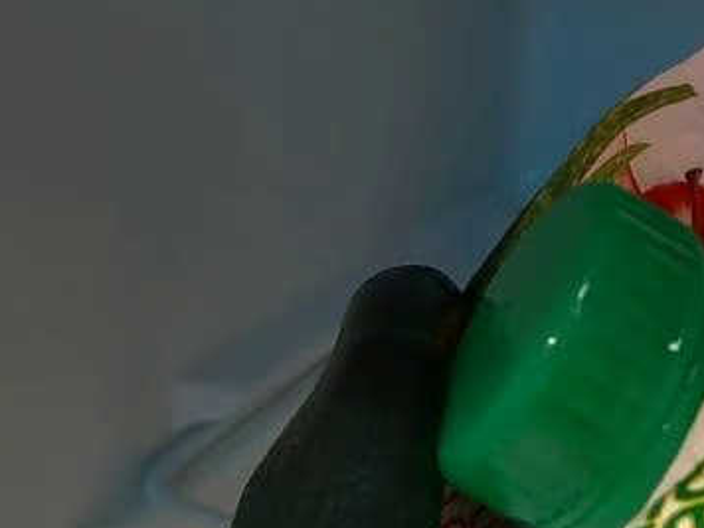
**Compute the depth difference, the spot at pixel (182, 416) minus the spot at pixel (358, 501). Roughly is fine.**
Roughly 13 cm

**the depth at the spot at pixel (528, 78)? Roughly is fine.**
Roughly 31 cm

**From the camera, how far is the spot at pixel (657, 238)? Roughly is fine.**
Roughly 6 cm

**How far is the spot at pixel (382, 343) from me, looking through this camera? Roughly is fine.**
Roughly 8 cm

**Of the spot at pixel (248, 422) and the spot at pixel (475, 388), is the latter farther from the camera? True or false?**
False

**dist the spot at pixel (528, 78) to the spot at pixel (657, 238)? Roughly is fine.**
Roughly 27 cm

